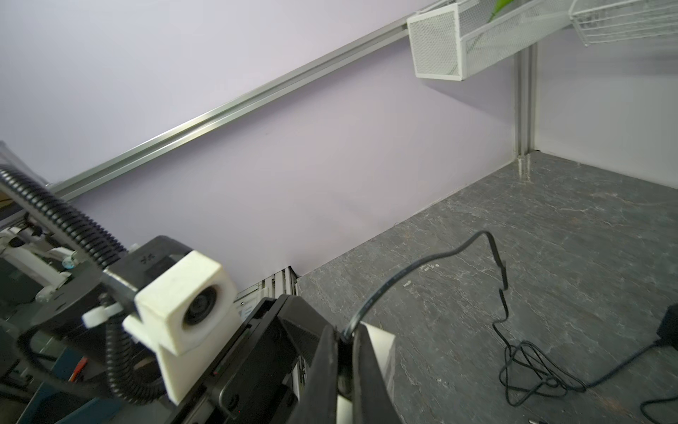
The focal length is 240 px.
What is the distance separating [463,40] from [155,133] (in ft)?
1.79

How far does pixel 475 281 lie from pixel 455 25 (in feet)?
1.27

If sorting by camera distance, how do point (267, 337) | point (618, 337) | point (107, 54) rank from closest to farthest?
point (267, 337)
point (618, 337)
point (107, 54)

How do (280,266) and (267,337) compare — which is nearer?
(267,337)

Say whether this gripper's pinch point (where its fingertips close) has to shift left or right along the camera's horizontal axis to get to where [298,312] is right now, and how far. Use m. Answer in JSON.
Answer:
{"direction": "left", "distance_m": 0.030}

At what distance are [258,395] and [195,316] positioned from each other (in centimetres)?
8.1

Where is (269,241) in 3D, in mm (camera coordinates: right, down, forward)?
(-185, 91, 606)

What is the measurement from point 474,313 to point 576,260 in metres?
0.18

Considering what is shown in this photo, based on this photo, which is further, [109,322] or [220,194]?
[220,194]

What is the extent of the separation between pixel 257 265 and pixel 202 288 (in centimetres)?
55.5

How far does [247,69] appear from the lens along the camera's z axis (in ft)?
1.43

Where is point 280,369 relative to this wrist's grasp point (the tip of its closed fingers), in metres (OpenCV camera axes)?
(-0.044, 0.062, 0.077)

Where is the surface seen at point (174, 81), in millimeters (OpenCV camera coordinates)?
(-296, -201, 416)

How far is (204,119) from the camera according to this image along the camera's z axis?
43.4 cm

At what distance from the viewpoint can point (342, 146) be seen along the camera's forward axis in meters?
0.55

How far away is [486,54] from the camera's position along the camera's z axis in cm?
38.2

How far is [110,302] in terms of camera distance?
4.91 inches

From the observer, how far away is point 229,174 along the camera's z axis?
0.51 meters

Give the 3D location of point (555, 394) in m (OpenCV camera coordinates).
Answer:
(0.247, 0.209, 0.277)

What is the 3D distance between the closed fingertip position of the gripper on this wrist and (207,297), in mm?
69

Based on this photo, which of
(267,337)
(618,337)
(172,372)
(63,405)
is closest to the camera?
(172,372)

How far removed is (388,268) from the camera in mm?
516

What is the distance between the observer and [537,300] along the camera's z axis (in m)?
0.36

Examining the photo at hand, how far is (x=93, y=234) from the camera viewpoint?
12.7cm

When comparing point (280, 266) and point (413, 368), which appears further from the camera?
point (280, 266)

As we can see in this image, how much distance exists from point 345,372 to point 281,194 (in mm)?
498

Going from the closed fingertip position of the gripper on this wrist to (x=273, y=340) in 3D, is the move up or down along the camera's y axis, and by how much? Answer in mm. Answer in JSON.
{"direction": "down", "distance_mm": 40}
